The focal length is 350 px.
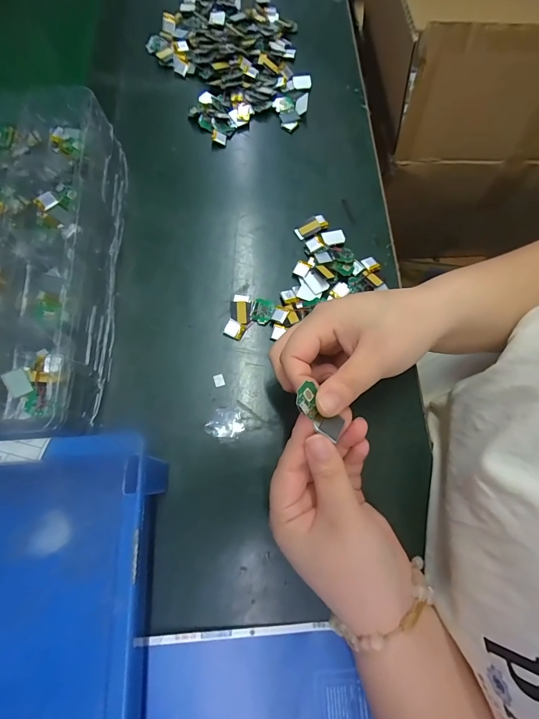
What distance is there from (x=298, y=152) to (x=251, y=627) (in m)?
0.46

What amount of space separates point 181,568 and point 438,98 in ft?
1.82

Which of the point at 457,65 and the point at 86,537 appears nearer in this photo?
the point at 86,537

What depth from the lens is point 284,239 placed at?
0.36 meters

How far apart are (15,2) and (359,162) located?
135.0 cm

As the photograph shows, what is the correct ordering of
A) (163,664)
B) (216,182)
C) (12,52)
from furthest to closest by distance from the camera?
(12,52)
(216,182)
(163,664)

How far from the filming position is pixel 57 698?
219mm

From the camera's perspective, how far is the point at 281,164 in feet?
1.29

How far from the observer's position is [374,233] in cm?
37.2

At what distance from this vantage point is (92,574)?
24.2 cm

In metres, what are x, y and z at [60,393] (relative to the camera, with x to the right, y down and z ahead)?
(-0.146, 0.023, 0.244)

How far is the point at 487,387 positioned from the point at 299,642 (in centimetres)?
22.3

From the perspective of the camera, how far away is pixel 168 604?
0.25 meters

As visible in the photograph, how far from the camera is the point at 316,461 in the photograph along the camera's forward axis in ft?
0.69

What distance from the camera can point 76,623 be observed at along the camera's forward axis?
23.2 centimetres

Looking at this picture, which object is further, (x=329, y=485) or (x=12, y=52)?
(x=12, y=52)

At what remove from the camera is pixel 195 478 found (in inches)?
11.10

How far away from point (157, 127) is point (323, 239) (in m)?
0.24

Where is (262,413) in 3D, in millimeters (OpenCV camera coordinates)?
(-6, 47, 300)

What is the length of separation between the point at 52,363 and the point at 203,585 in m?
0.20

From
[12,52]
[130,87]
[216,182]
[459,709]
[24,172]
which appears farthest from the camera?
[12,52]

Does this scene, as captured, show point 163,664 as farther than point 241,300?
No

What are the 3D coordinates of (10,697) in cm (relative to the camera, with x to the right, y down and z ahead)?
(-16.1, 21.0, 21.8)
